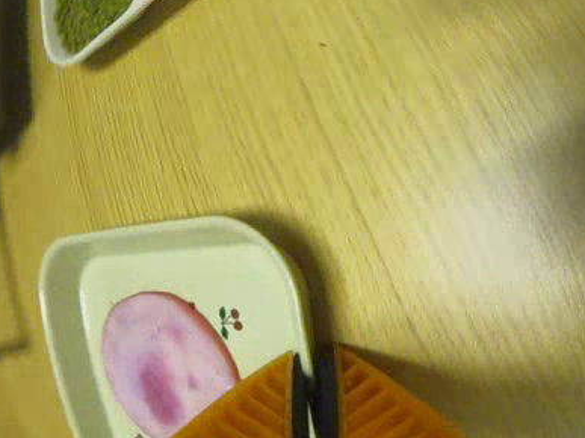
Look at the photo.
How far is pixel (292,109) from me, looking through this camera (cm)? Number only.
15.3
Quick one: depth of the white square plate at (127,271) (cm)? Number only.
20.7
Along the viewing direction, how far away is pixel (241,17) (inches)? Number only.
6.4
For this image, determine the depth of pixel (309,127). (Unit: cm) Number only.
15.0
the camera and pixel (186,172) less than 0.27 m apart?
Yes
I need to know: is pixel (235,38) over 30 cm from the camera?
No
